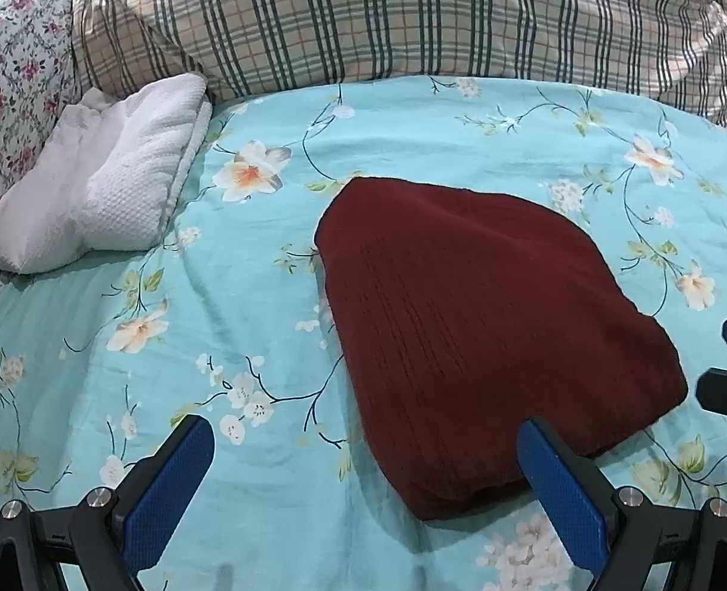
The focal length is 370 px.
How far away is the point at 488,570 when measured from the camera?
165mm

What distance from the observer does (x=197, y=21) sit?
40.5 cm

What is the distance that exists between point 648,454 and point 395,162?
41.2 cm

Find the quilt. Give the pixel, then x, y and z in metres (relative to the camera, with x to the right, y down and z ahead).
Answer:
(420, 0), at (0.085, -0.446, 0.420)

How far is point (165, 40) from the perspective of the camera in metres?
0.426

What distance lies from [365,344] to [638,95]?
0.686 m

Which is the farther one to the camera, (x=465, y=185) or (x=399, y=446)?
(x=465, y=185)

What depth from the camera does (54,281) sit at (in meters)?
0.366

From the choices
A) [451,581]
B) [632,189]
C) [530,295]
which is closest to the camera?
[451,581]

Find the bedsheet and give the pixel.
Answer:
[265, 562]

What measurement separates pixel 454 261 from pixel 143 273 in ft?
1.044

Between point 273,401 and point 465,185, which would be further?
point 465,185

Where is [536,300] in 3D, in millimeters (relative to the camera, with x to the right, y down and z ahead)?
(112, 3, 221)

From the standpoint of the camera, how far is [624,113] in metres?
0.439

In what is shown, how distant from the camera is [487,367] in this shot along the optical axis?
0.197m

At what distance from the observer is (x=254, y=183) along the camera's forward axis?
0.425 metres

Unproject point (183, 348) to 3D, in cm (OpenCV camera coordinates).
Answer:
(-15.5, 4.4, 28.8)

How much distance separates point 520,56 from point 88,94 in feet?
2.431

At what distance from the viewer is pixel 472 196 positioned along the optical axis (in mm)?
330
